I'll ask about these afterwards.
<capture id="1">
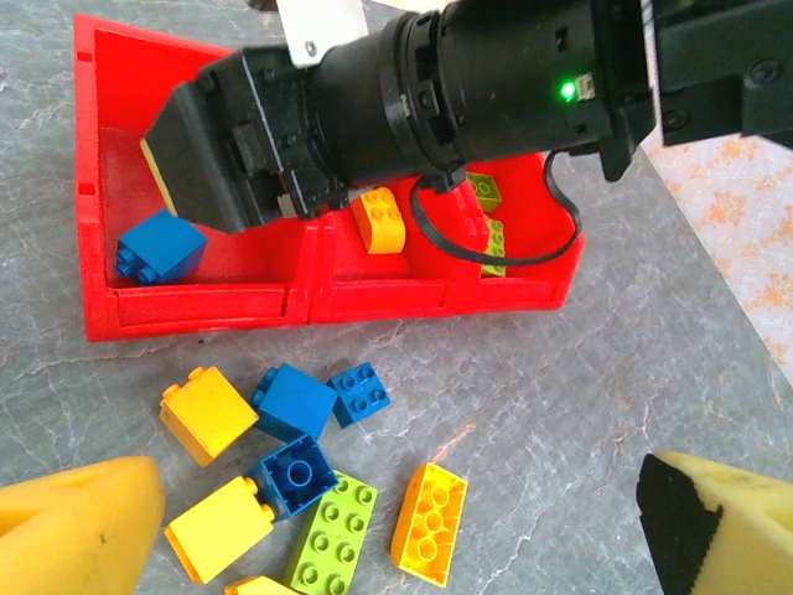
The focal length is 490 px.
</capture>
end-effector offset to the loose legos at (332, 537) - 0.035 metres to the left, 0.161 metres down and 0.113 metres forward.
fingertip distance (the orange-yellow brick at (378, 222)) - 0.309 metres.
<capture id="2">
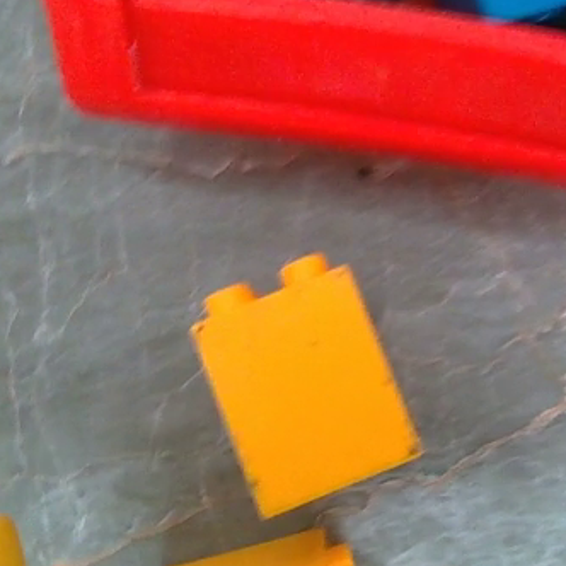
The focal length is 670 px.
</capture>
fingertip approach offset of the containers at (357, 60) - 0.057 metres.
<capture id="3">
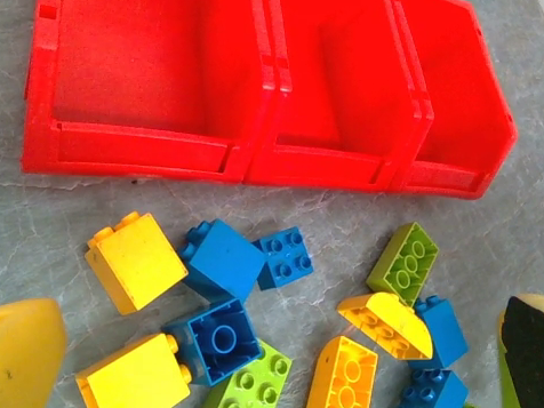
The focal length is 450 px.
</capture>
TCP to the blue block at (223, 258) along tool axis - 0.129 metres.
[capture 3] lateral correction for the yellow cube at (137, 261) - Left.
